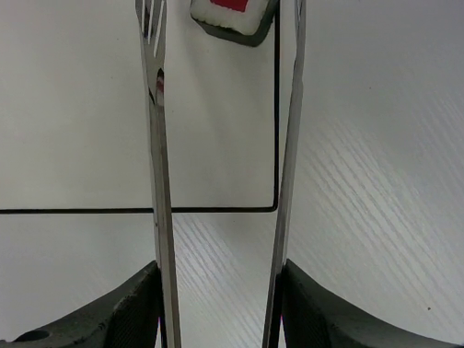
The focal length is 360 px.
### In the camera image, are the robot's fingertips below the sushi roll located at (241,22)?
yes

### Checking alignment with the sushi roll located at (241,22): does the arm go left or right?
right

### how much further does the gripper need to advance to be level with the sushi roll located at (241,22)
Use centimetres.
12.3

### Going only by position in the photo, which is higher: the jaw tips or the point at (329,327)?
the jaw tips

